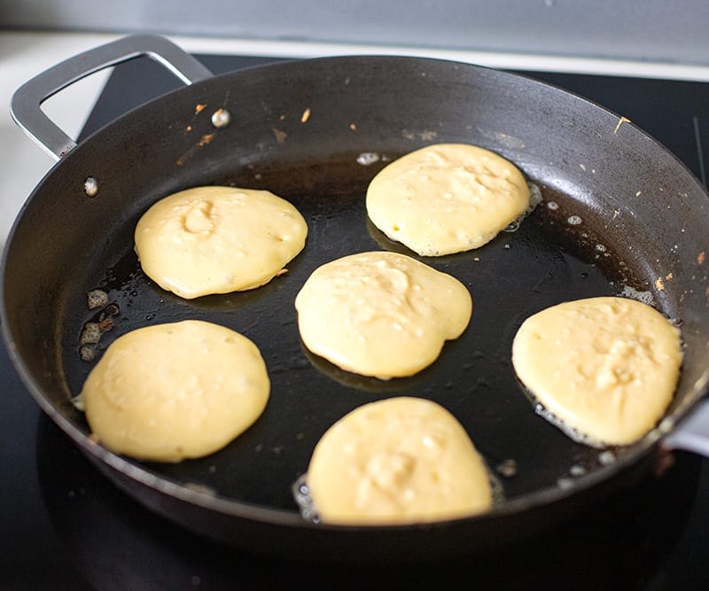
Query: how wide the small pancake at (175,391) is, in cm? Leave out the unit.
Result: 8.4
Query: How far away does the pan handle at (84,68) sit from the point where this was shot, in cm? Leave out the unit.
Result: 64.8
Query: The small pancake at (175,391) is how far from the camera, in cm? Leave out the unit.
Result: 56.2
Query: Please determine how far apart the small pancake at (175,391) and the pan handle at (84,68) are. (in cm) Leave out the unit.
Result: 19.3
